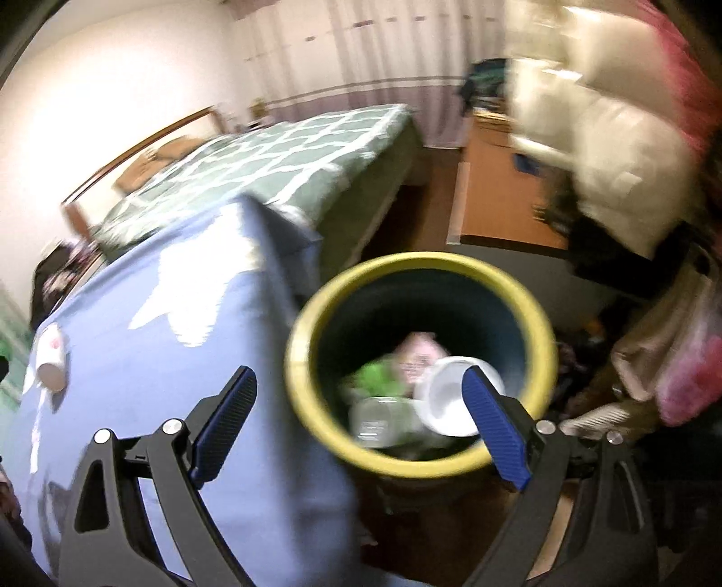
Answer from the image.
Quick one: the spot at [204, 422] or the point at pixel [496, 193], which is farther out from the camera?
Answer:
The point at pixel [496, 193]
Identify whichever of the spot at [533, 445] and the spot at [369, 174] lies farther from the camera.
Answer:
The spot at [369, 174]
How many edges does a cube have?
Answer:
12 edges.
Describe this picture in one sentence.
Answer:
A gripper is held in a bedroom near a yellow-rimmed bin with some items inside, next to a surface covered in blue cloth with a white star, with a bed covered in green and white bedding behind it.
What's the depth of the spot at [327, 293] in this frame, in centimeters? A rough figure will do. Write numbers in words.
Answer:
Twenty-nine centimetres
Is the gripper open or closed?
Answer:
It's open.
